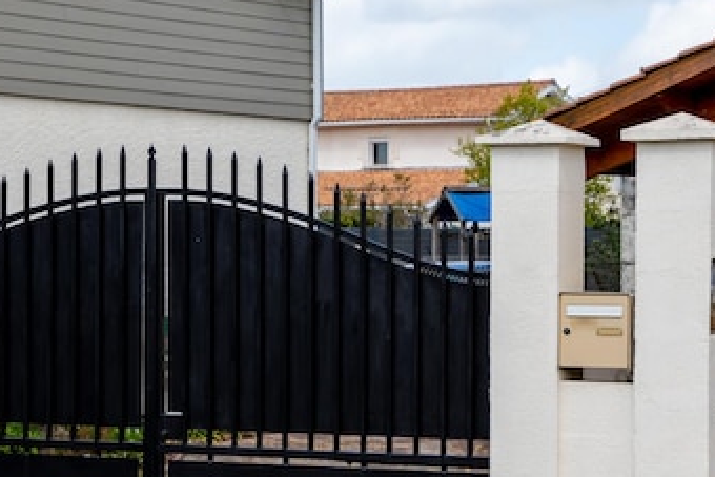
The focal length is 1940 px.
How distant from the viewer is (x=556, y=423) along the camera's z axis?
28.9 ft

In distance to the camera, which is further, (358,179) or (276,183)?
(358,179)

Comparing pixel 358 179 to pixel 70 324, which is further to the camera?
pixel 358 179

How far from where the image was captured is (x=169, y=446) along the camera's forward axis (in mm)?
9664

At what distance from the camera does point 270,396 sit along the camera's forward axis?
9554mm

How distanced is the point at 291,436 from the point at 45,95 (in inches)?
343

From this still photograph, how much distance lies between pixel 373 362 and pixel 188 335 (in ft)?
3.27

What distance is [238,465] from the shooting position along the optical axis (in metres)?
9.56

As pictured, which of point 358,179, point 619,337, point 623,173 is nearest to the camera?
point 619,337

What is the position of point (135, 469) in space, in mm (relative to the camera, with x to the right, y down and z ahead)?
(-1111, 1159, 9736)

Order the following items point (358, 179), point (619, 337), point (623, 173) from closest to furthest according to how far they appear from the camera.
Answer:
point (619, 337) → point (623, 173) → point (358, 179)

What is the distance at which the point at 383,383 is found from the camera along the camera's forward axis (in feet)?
30.5

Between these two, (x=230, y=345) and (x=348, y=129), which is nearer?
(x=230, y=345)

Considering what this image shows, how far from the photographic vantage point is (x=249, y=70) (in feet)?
64.8

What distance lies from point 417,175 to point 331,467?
5439 cm

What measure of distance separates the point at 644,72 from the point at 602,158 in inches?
55.1

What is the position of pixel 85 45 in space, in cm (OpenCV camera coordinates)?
(-253, -179, 1821)

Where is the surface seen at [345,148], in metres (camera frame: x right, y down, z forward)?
(-0.39, -3.05, 65.78)

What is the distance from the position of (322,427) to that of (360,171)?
55455mm

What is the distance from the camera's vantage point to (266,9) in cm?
1984

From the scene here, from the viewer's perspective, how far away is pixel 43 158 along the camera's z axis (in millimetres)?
17825

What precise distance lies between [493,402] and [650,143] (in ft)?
4.64

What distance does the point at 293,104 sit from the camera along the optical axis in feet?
66.2
